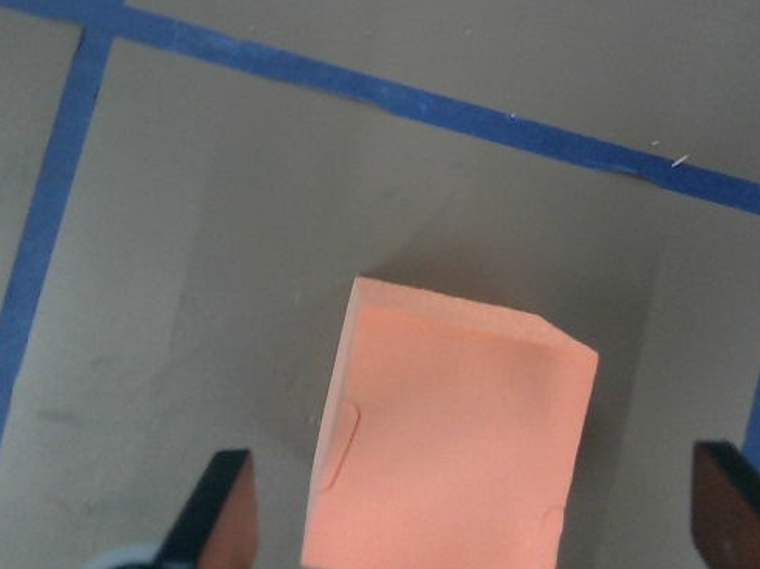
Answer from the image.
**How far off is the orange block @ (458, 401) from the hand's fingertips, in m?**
Looks like 0.014 m.

